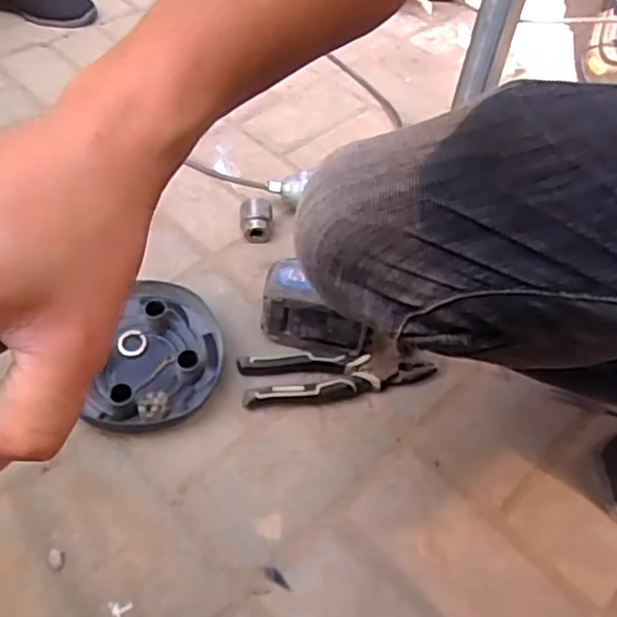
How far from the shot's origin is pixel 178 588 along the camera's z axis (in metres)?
0.541

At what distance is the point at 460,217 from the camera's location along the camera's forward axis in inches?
15.86

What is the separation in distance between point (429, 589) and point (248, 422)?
0.205m

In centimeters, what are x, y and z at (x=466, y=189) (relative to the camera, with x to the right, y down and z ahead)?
(9.8, -7.5, 40.4)

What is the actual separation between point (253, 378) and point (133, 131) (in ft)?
1.545

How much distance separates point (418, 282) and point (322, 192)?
3.36 inches

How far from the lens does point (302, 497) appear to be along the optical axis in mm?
595

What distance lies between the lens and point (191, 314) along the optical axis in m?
0.680

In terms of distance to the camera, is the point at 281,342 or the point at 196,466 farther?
the point at 281,342

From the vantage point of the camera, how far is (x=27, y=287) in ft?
0.576

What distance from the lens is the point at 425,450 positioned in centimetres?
62.8

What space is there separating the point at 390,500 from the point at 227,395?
0.586ft

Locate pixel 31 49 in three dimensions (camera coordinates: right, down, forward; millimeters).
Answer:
(-466, -433, 1003)

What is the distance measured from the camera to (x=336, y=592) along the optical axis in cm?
54.6

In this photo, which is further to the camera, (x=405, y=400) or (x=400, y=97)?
(x=400, y=97)

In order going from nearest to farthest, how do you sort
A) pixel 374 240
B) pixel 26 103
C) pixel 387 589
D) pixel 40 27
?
pixel 374 240 → pixel 387 589 → pixel 26 103 → pixel 40 27

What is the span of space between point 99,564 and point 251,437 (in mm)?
167

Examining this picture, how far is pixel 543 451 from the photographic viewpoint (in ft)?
2.094

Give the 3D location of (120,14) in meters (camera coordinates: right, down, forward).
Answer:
(-0.344, -0.538, 1.100)

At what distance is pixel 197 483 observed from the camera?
1.958ft

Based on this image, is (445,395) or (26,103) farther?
(26,103)

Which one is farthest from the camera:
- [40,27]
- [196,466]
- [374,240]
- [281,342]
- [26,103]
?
[40,27]

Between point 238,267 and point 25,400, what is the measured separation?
57.0cm
